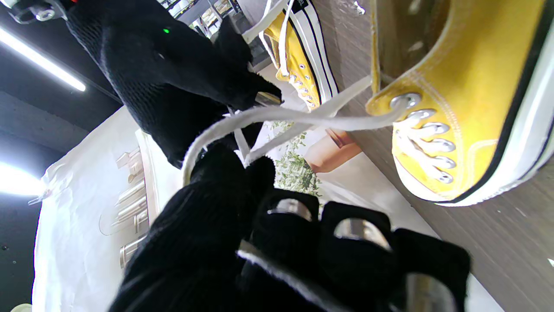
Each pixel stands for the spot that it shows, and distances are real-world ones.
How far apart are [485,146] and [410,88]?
0.05 meters

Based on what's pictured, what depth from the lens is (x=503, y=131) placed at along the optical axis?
3.81 inches

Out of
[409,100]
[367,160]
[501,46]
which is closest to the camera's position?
[501,46]

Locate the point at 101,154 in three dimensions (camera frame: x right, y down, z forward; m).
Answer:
(-0.571, -0.046, 0.805)

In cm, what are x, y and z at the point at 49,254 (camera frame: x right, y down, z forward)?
(-67.0, 26.3, 71.1)

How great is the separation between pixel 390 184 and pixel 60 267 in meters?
0.88

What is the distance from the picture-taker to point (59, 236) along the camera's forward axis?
72.0 cm

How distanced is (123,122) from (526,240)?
98.5 cm

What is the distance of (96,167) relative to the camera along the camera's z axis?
0.79 metres

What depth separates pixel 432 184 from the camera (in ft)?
0.52

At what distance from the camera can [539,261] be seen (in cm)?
17.1

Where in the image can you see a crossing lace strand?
[242,143]

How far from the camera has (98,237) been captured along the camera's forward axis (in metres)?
0.64

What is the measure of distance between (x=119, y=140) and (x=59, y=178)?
30.5cm

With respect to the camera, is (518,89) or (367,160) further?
(367,160)

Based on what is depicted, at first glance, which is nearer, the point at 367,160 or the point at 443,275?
the point at 443,275

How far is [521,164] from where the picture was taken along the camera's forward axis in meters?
0.11

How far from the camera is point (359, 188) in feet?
1.46
